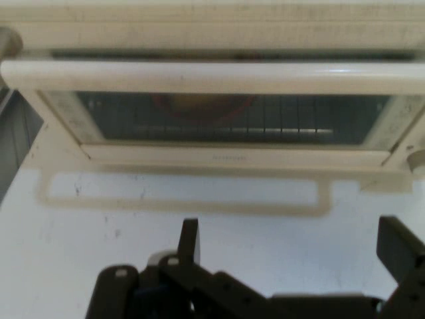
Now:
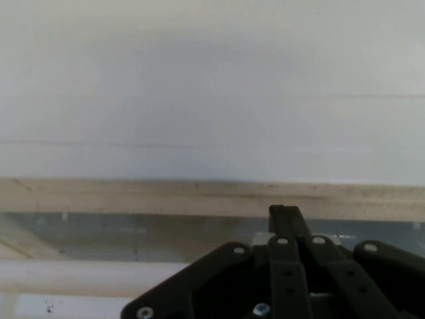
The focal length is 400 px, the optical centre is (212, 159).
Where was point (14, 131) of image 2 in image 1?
out of view
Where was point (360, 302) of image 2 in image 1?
on the gripper
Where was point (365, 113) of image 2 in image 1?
out of view
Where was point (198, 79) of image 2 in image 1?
out of view
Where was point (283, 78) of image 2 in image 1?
out of view
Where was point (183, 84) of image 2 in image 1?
out of view
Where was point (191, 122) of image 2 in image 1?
out of view
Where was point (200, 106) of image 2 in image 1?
out of view
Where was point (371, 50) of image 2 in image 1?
out of view
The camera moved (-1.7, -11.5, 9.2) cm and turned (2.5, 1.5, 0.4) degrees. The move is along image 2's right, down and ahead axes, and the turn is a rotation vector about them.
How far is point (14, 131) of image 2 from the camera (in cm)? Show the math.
Match in image 1: out of view, so can't triangulate
Depth by eye ≈ 24.2 cm
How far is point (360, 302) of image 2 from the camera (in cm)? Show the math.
Match in image 1: it moves with the camera, so can't triangulate
Depth by eye ≈ 9.9 cm
